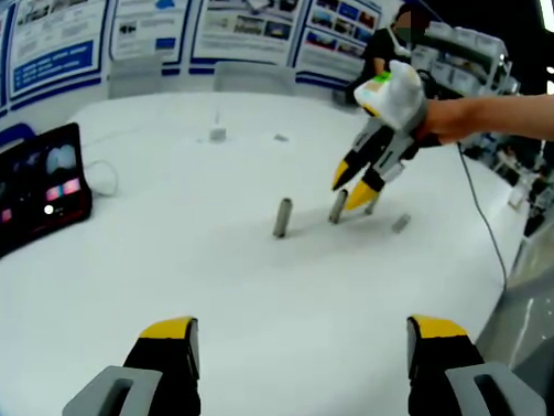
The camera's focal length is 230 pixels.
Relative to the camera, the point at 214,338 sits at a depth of 7 inches.
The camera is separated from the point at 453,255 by 13 inches.
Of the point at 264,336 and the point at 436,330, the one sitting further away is the point at 264,336.
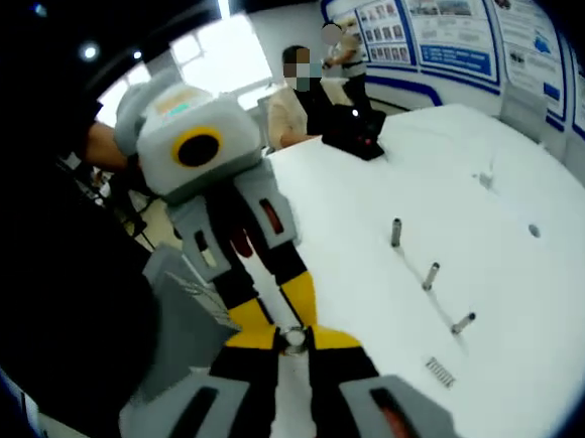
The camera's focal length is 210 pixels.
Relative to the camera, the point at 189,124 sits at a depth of 3 inches.
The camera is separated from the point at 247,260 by 16 inches.
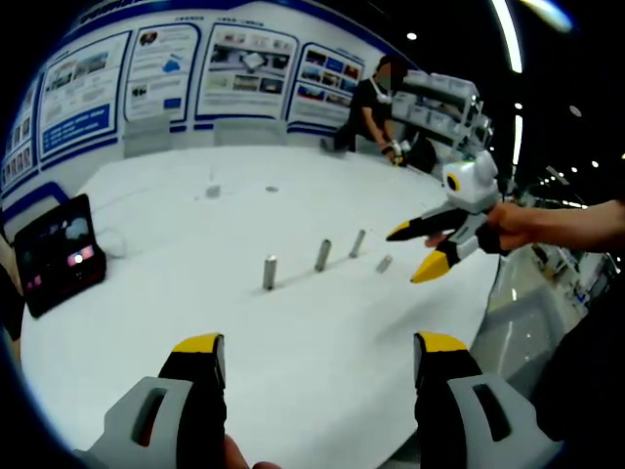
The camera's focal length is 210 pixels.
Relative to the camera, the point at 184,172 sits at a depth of 22 inches.
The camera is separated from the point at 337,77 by 78 inches.
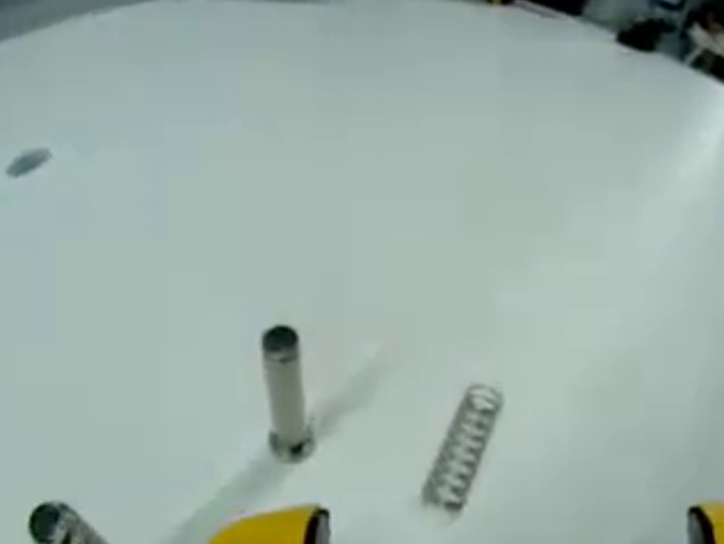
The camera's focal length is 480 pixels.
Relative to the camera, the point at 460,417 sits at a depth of 7 inches.
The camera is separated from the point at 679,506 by 6 inches.
